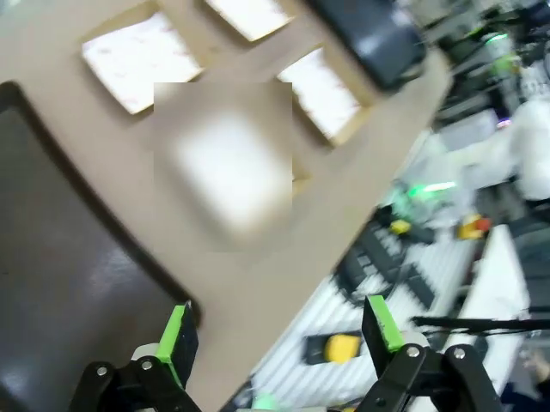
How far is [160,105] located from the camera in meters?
0.365

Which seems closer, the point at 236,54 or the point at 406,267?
the point at 236,54

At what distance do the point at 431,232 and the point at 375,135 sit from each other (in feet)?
1.195

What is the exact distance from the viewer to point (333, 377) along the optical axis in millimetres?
583

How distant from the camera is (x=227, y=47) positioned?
41.7 centimetres

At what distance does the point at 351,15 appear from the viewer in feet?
1.771

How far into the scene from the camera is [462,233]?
2.783ft

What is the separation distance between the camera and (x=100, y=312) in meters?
0.299

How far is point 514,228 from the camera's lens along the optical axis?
7.907ft

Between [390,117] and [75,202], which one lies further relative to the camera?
[390,117]

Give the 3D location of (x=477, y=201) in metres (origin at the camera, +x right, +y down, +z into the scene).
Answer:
(1.739, -0.076, 2.272)

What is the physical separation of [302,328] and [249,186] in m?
0.324

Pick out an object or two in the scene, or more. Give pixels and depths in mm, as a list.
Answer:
- brown tray (51, 283): 277 mm

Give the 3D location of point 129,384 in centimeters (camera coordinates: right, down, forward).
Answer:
(-4.7, 5.6, 8.2)

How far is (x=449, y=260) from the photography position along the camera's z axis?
0.831m

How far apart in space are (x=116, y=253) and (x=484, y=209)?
2.875m

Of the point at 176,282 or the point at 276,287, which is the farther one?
the point at 276,287

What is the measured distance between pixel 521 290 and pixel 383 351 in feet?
4.473
